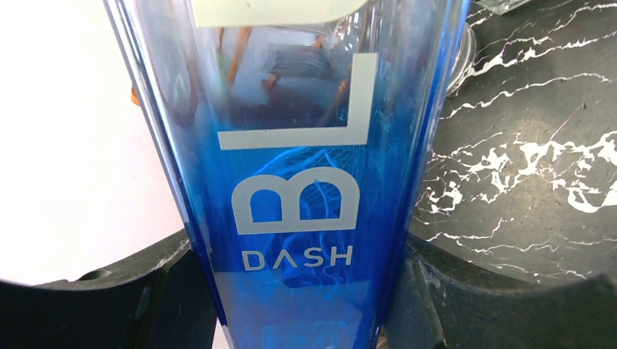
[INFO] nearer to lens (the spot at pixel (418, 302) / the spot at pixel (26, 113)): The spot at pixel (418, 302).
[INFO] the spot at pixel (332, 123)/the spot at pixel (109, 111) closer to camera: The spot at pixel (332, 123).
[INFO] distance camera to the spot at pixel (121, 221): 557 millimeters.
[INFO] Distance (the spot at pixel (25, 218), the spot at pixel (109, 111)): 211 millimeters.
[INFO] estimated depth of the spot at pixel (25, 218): 497 millimeters.
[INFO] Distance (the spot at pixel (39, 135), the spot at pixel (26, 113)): 38 millimeters.
